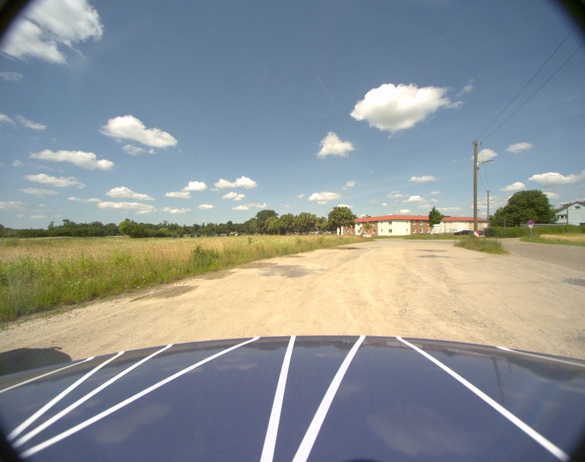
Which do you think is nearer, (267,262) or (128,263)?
(128,263)

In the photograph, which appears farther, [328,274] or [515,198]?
[515,198]

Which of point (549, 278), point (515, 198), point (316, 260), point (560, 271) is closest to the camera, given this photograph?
point (549, 278)

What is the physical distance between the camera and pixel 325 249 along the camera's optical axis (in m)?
20.5

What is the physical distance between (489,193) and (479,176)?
33687 mm

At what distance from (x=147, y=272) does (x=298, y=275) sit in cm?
532

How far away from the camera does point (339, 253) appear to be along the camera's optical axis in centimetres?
1632

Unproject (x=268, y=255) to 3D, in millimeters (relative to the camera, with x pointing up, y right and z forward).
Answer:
(-1499, -1660, 13580)

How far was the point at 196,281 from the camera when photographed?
7.61m

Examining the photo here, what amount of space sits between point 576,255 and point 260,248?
1679 cm

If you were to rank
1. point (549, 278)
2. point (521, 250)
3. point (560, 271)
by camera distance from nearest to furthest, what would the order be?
1. point (549, 278)
2. point (560, 271)
3. point (521, 250)

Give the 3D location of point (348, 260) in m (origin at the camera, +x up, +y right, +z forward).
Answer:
(-1.60, 3.19, 11.95)

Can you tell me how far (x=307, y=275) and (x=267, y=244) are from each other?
344 inches

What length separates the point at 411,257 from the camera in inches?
485

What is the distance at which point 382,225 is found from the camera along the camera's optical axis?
73010 millimetres

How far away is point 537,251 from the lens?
493 inches

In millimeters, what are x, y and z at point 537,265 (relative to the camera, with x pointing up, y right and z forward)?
(-1364, 10287, 8660)

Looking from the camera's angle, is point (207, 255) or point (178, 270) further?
point (207, 255)

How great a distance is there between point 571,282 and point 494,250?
8.21 meters

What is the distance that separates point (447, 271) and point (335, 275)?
4.53 metres

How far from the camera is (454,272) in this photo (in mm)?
7943

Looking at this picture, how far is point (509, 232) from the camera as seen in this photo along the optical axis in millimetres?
40689

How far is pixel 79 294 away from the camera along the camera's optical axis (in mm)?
5330
